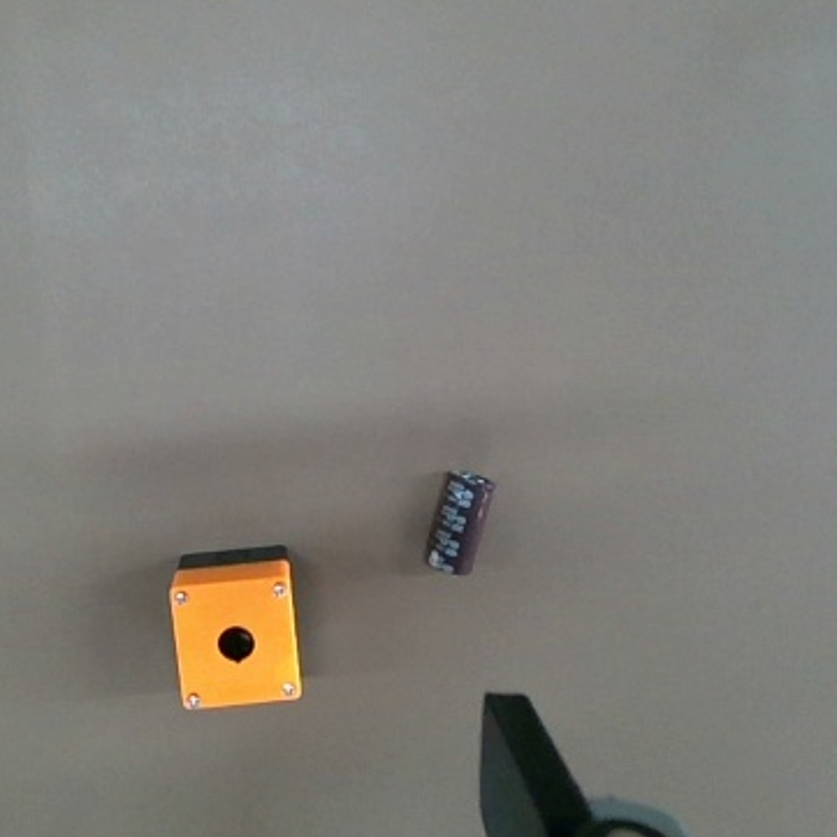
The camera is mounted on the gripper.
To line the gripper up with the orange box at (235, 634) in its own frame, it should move 0.7 inches to the left and 5.3 inches down.
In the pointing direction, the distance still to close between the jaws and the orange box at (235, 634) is 14.6 inches.
